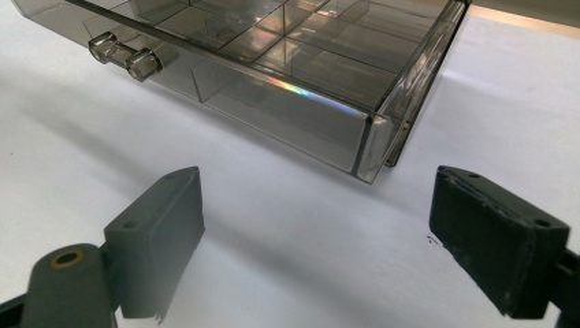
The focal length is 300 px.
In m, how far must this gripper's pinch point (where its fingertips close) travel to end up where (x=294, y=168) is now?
0.08

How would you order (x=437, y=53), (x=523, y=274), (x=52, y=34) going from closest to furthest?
(x=523, y=274) < (x=437, y=53) < (x=52, y=34)

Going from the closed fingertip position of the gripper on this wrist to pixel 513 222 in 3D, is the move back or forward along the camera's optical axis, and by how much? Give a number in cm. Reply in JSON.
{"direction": "back", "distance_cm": 4.6}

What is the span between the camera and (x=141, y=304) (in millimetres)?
65

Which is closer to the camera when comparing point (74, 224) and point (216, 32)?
point (74, 224)

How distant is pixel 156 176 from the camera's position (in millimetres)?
187

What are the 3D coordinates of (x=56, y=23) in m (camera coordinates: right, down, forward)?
(-0.124, -0.074, 0.157)

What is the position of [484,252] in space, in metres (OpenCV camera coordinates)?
(0.050, 0.023, 0.076)

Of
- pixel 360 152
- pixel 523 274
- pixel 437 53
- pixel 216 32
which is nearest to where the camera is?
pixel 523 274

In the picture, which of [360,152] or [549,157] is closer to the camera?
[360,152]

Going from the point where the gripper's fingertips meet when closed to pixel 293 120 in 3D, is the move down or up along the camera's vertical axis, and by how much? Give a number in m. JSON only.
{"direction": "up", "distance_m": 0.022}

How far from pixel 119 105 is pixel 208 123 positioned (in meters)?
0.07

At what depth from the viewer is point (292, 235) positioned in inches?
6.38

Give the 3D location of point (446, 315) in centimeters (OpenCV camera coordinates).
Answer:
(7.3, 7.1, 13.7)

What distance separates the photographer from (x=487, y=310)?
0.14 meters

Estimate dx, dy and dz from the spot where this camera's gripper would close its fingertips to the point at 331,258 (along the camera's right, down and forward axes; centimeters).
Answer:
(1.3, 4.3, 4.2)

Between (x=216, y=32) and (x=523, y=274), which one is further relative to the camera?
(x=216, y=32)

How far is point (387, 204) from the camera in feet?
0.58

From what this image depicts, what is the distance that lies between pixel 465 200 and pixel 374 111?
0.114 ft

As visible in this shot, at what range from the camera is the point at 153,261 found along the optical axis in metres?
0.06

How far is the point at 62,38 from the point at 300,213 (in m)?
0.31

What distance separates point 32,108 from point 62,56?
0.249 ft

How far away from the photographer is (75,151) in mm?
200

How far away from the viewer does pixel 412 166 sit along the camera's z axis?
0.642 ft

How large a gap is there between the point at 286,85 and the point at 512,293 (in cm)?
8.1

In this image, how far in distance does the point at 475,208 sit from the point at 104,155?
0.21 meters

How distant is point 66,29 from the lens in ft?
0.51
